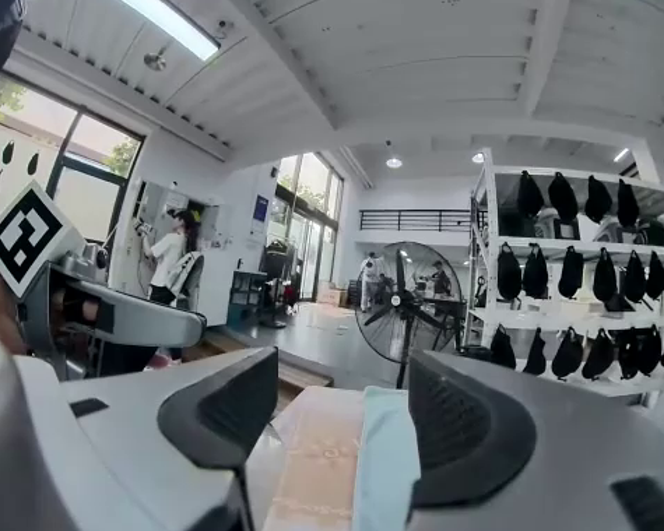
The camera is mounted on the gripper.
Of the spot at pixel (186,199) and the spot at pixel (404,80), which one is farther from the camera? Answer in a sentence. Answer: The spot at pixel (186,199) is further away.
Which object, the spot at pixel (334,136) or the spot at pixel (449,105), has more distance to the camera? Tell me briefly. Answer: The spot at pixel (334,136).
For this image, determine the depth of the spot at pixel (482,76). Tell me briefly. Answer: Somewhere near 3.7 feet.
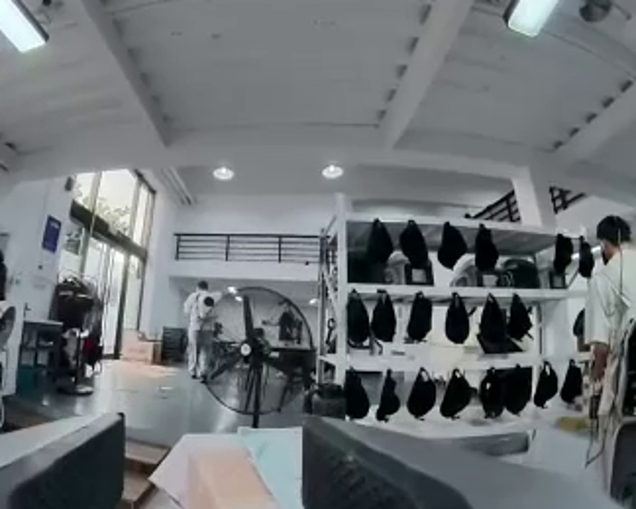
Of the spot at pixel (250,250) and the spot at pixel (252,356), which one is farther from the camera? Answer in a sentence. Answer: The spot at pixel (250,250) is further away.
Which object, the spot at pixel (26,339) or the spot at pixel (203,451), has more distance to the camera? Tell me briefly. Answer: The spot at pixel (26,339).
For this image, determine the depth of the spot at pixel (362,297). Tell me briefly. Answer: Somewhere near 5.8 feet.
